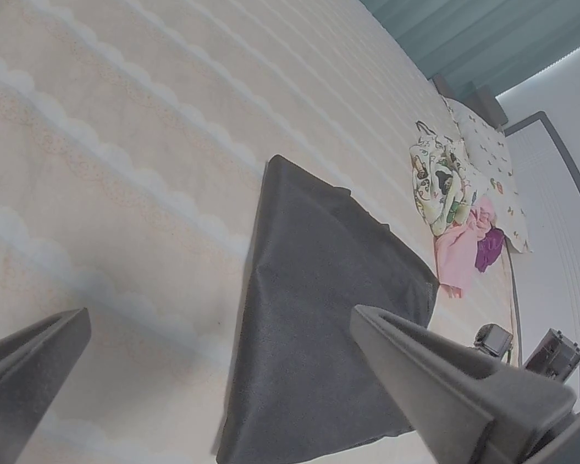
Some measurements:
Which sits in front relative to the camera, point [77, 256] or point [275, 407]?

point [77, 256]

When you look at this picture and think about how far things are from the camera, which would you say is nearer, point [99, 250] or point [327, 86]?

point [99, 250]

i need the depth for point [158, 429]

13.9 centimeters

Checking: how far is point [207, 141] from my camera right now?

21.3 centimeters

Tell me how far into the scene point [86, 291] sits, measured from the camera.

12.9 centimeters

